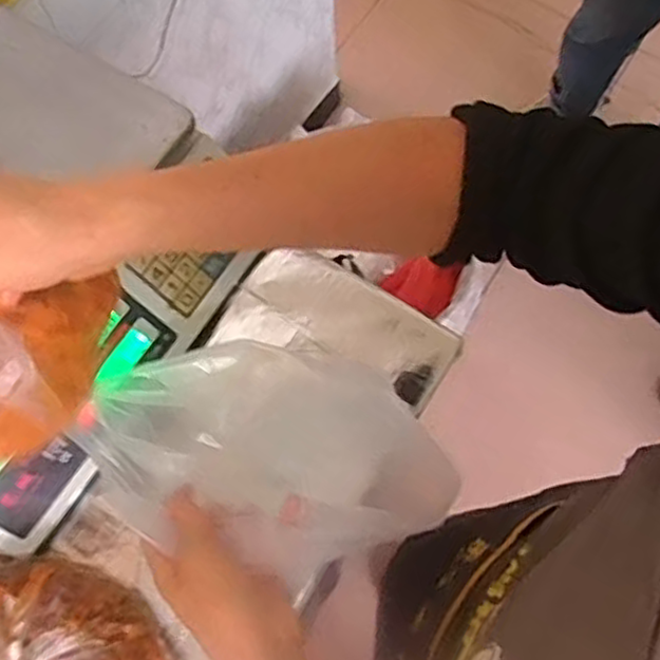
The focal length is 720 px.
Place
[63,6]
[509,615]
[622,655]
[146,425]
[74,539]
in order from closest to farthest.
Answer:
[622,655], [509,615], [146,425], [74,539], [63,6]

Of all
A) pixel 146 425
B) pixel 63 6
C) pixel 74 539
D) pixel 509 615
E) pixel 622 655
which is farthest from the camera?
pixel 63 6

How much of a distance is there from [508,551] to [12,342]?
37.2 centimetres

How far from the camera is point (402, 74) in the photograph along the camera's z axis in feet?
6.017

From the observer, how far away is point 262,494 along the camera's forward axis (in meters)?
0.483

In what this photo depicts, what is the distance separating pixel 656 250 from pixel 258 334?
0.365 meters

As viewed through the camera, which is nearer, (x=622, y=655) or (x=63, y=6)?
(x=622, y=655)

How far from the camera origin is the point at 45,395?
1.147 ft

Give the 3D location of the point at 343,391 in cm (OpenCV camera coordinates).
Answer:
(0.8, 3.6, 44.7)

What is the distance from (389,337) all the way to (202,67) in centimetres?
74.6

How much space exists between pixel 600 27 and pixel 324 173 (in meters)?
1.204

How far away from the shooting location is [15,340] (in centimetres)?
32.2

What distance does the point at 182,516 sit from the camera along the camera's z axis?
445 millimetres

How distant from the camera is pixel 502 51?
1905 mm

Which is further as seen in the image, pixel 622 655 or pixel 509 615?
pixel 509 615

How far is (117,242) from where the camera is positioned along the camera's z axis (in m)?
0.322

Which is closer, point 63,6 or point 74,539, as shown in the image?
point 74,539

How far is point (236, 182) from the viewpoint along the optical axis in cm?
33.5

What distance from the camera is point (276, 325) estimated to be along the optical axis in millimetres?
599

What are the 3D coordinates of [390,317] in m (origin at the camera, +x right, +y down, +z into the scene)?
(0.050, -0.013, 0.607)

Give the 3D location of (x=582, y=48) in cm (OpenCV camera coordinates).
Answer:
(49.8, -56.1, 140.4)

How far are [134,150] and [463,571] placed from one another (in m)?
0.415

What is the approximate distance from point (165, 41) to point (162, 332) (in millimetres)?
578
